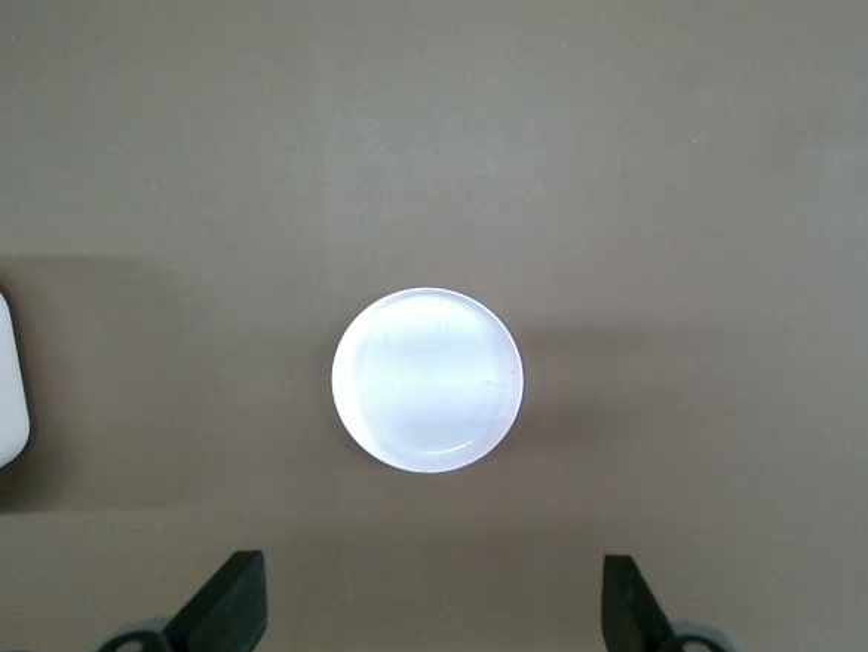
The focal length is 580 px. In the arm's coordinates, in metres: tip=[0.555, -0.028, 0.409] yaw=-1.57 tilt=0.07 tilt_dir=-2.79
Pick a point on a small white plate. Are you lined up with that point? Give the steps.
Small white plate: pixel (426, 364)
Where the gripper would land: (454, 346)
Error right in the image ≈ -0.028 m
Error up in the image ≈ -0.018 m
Image right, in the arm's axes = (cos(yaw), sin(yaw)) = (cos(-1.57), sin(-1.57)) = (0.001, -1.000)
Image up, in the arm's axes = (-sin(yaw), cos(yaw)) = (1.000, 0.001)
Move = error right × image right + error up × image up = -0.028 × (0.001, -1.000) + (-0.018) × (1.000, 0.001) = (-0.018, 0.028) m
New position = tip + move = (0.555, -0.028) + (-0.018, 0.028) = (0.537, 0.000) m
Distance to move = √((-0.018)² + 0.028²) = 0.033 m
Lined up (within 0.02 m)? 0.033 ≥ 0.02, so no
